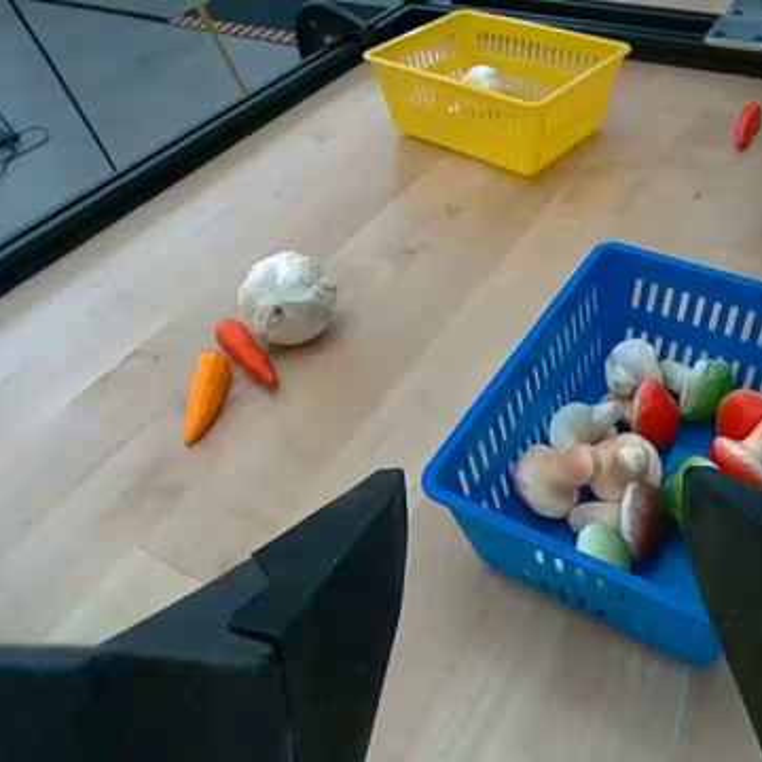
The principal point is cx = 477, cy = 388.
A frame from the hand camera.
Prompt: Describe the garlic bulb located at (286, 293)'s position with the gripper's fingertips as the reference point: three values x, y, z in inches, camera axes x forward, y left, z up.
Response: (8.6, 4.0, 2.5)

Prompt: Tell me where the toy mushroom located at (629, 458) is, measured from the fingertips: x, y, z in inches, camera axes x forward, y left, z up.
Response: (5.8, -1.8, -0.3)

